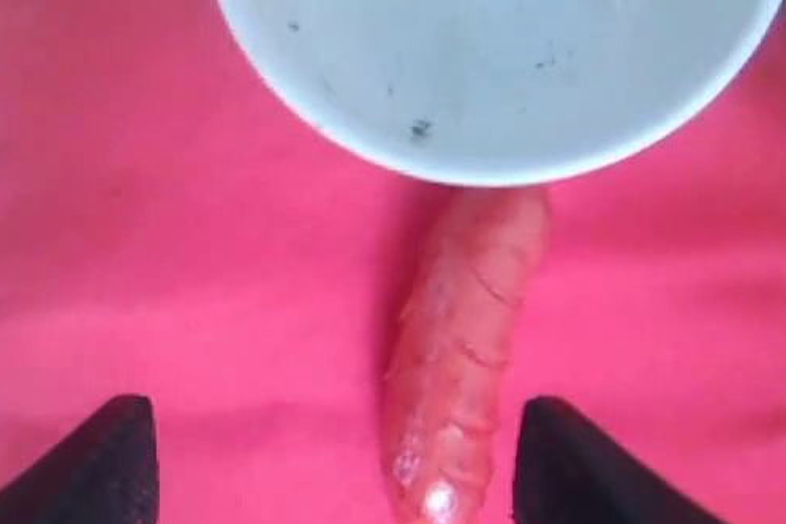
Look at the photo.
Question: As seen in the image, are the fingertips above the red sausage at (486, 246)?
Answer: No

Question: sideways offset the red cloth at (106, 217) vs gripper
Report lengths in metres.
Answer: Left: 0.063 metres

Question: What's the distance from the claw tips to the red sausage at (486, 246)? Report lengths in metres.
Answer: 0.083 metres

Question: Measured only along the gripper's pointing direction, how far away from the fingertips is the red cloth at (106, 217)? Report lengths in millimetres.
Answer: 103 millimetres

